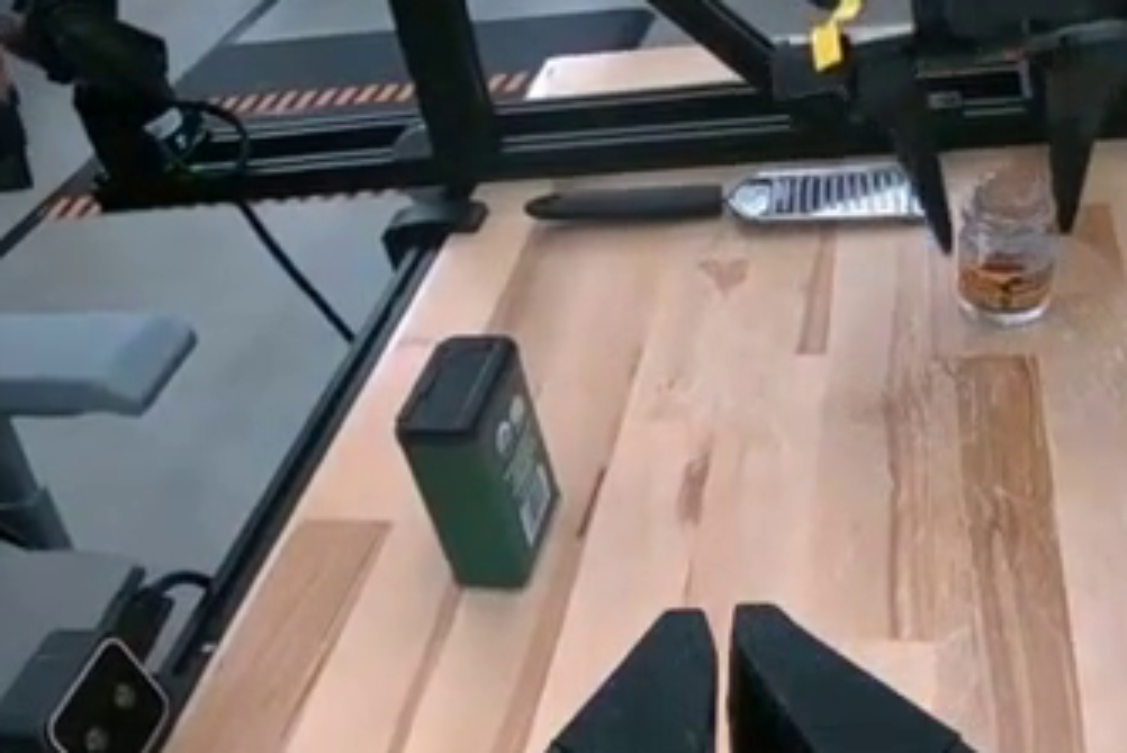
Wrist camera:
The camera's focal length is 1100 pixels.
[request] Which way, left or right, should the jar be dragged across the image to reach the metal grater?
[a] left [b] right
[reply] [a] left
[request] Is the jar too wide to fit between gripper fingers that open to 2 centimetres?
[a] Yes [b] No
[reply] [a] Yes
